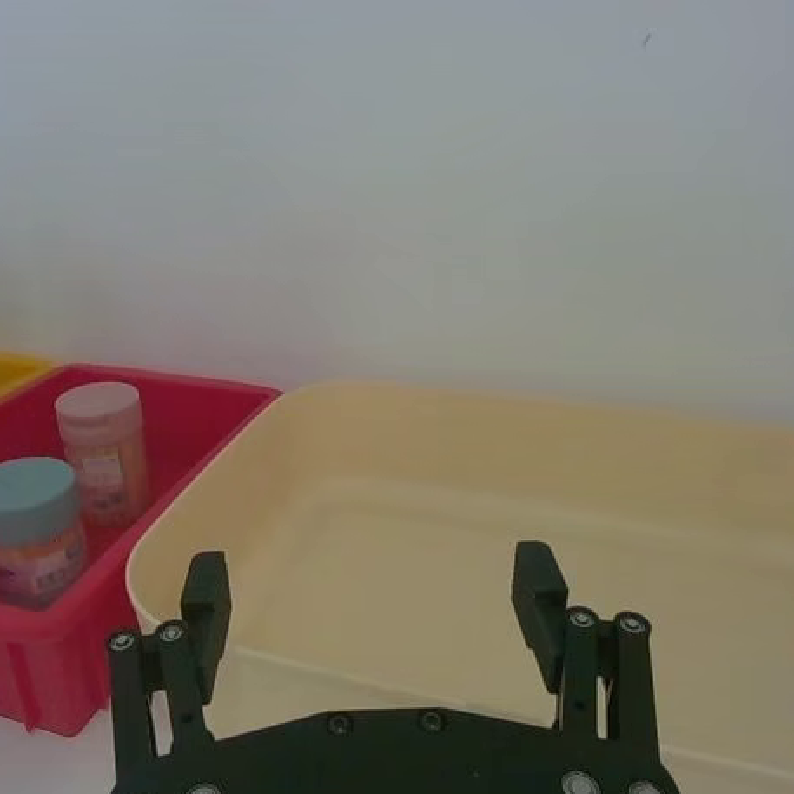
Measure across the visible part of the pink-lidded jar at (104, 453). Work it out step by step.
Actual size ≈ 9.0 cm
Edges: (95, 383), (115, 525)
Apparent size = √((115 − 95)² + (525 − 383)²) = 143 px
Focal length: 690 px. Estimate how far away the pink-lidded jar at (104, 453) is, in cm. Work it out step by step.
Distance = focal length × actual size / apparent size = 690 × 9.0 / 143 = 43.4 cm
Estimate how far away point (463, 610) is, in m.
0.370
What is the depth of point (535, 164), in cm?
38.4
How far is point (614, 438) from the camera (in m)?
0.423
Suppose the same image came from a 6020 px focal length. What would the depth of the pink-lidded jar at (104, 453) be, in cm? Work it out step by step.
Distance = focal length × actual size / apparent size = 6020 × 9.0 / 143 = 378.9 cm
